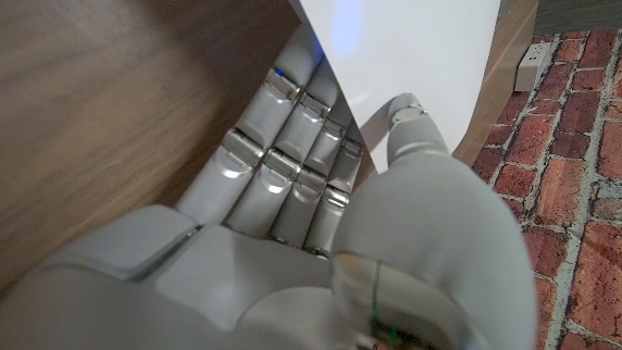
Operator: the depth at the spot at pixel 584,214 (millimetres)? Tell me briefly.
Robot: Depth: 403mm.
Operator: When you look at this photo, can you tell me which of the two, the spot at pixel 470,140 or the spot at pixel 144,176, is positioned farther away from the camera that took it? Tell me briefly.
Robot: The spot at pixel 470,140, I'd say.
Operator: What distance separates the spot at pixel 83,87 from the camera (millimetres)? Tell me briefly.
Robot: About 104mm from the camera.
